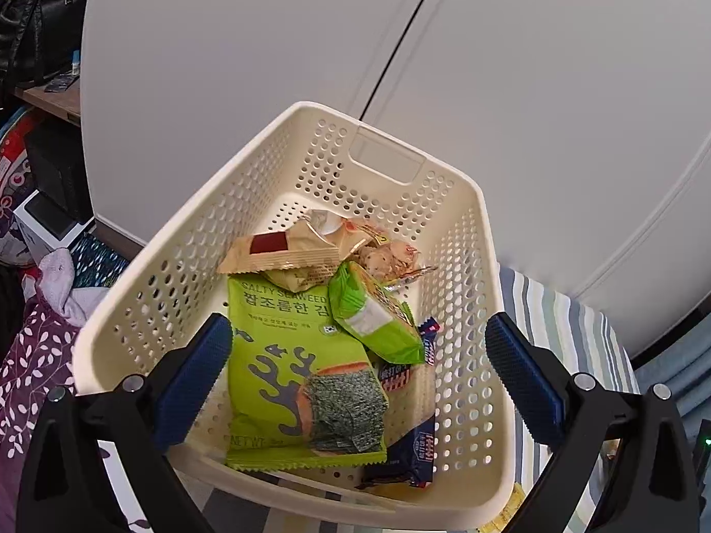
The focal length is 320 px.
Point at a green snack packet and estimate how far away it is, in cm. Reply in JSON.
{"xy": [363, 307], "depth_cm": 19.4}
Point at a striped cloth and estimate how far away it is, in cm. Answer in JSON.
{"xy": [578, 332], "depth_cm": 39.4}
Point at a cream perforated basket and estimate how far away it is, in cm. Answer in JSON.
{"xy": [321, 159], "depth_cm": 31.6}
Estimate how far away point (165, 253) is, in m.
0.130
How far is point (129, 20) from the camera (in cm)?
26.3
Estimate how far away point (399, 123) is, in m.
0.323
